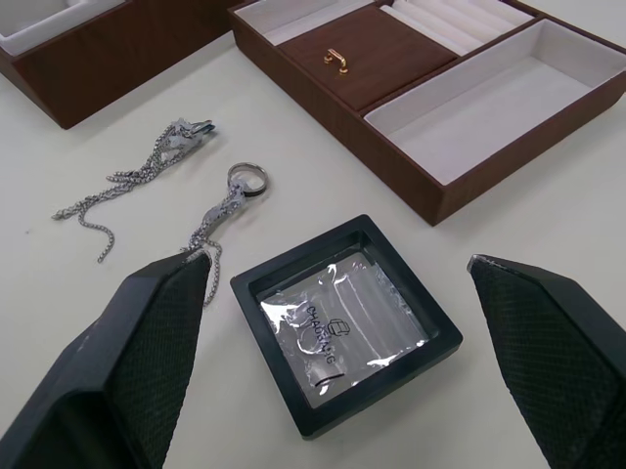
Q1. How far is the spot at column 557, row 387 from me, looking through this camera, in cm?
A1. About 7.0 centimeters.

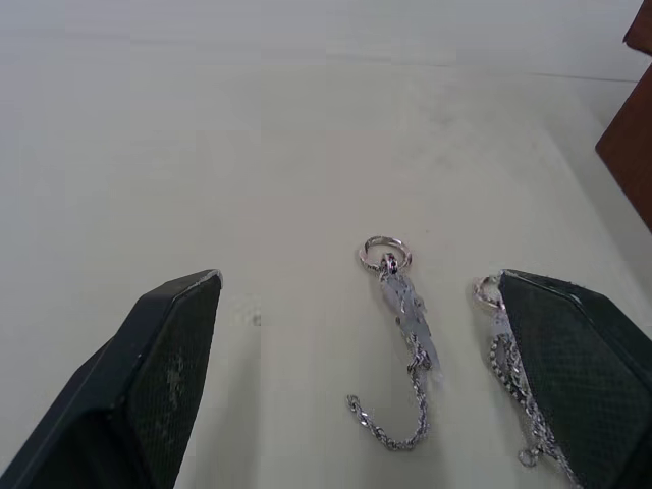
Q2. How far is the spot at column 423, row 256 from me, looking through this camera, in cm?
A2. About 16.5 centimeters.

